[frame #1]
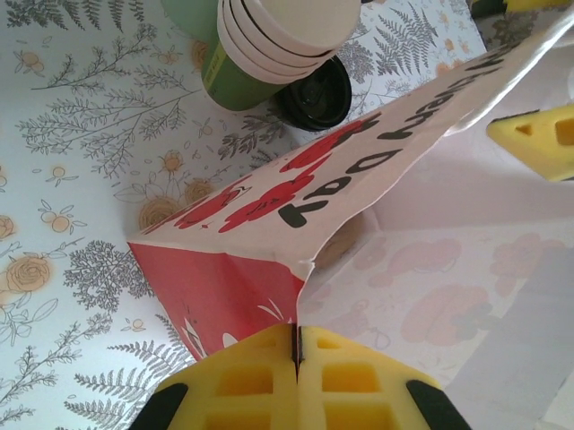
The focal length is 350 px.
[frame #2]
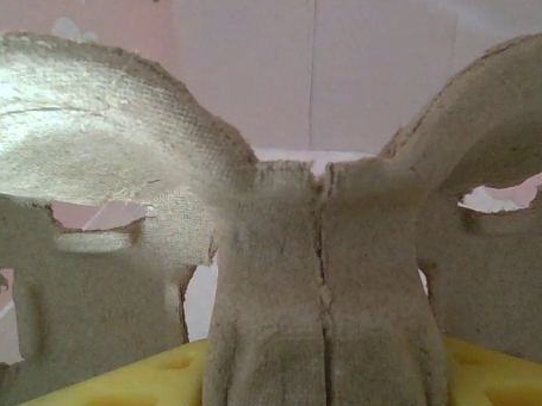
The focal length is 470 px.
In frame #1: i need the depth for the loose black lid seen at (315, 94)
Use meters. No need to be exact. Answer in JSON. {"estimate_m": 0.39}
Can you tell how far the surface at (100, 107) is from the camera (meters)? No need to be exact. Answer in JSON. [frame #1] {"estimate_m": 0.30}
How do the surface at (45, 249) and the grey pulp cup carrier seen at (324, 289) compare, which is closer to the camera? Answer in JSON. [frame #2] {"estimate": "grey pulp cup carrier seen at (324, 289)"}
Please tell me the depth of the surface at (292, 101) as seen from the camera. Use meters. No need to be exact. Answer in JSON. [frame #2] {"estimate_m": 0.22}
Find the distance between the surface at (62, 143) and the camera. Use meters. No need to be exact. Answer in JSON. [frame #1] {"estimate_m": 0.28}
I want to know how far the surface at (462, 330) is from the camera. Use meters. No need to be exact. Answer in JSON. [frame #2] {"estimate_m": 0.09}
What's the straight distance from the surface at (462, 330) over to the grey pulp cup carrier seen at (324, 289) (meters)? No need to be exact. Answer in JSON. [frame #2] {"estimate_m": 0.04}
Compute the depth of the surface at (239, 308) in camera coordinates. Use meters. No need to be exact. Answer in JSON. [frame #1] {"estimate_m": 0.13}
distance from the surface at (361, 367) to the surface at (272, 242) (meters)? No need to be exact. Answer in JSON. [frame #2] {"estimate_m": 0.02}
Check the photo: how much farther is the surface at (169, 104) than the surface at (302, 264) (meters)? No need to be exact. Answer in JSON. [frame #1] {"estimate_m": 0.25}
